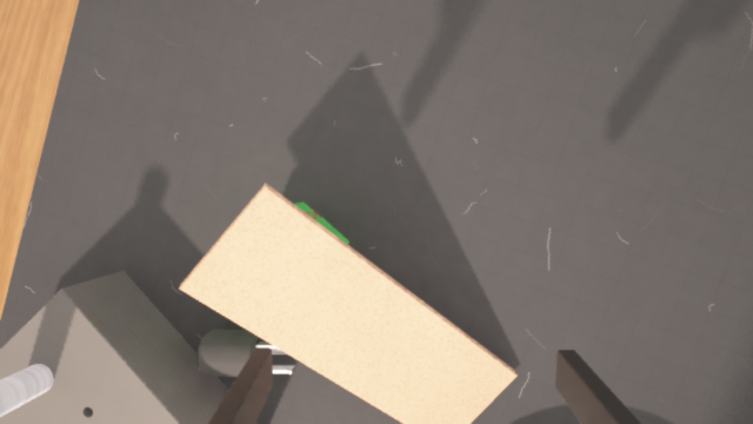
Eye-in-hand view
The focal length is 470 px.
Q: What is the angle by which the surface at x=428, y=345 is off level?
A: 23 deg
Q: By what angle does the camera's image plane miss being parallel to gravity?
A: 83 deg
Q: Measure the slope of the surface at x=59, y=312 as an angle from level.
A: 0 deg
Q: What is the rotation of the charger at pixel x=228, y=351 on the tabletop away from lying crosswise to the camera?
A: 1 deg
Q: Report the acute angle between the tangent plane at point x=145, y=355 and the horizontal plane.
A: 90 deg
